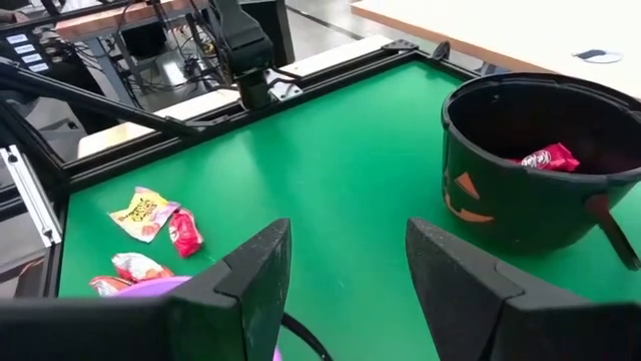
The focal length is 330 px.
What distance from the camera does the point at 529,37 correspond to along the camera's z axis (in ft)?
2.184

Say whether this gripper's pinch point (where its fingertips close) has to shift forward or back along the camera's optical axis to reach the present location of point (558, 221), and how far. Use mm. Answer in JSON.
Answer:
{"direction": "forward", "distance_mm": 169}

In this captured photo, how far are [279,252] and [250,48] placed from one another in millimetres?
511

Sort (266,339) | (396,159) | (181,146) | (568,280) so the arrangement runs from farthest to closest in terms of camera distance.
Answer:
(181,146), (396,159), (568,280), (266,339)

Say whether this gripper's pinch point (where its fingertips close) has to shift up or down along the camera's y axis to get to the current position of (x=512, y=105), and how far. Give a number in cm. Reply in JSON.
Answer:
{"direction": "up", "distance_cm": 10.3}

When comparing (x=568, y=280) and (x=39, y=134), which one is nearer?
(x=568, y=280)

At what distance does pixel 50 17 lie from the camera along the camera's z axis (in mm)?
1509

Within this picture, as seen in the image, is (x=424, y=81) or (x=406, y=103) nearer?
(x=406, y=103)

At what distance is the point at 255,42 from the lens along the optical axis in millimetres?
531

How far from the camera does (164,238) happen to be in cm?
43.2

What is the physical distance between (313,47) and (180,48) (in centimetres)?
119.1

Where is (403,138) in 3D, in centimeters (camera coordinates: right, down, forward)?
(13.4, -6.3, 52.1)

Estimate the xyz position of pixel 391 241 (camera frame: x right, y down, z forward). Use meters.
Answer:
(0.084, 0.074, 0.381)

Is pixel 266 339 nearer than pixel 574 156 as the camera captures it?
Yes

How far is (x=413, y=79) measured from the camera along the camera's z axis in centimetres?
65.7

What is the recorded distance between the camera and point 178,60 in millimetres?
2840

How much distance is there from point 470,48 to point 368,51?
21.8 cm

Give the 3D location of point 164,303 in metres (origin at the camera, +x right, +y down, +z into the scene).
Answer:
(-0.017, 0.014, 0.036)

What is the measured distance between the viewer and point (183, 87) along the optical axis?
248.5 cm

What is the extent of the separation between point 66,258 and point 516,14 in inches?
39.33

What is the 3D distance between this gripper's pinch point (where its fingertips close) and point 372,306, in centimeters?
24.8

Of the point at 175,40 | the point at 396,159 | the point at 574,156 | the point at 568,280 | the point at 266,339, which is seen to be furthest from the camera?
the point at 175,40

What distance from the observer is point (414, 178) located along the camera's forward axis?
45.1 centimetres

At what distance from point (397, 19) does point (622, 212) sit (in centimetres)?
67.4

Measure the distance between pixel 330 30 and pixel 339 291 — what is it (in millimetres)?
3325

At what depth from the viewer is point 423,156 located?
1.582 feet

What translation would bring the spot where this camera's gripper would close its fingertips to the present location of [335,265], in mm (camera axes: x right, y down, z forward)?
(7, 80, 258)
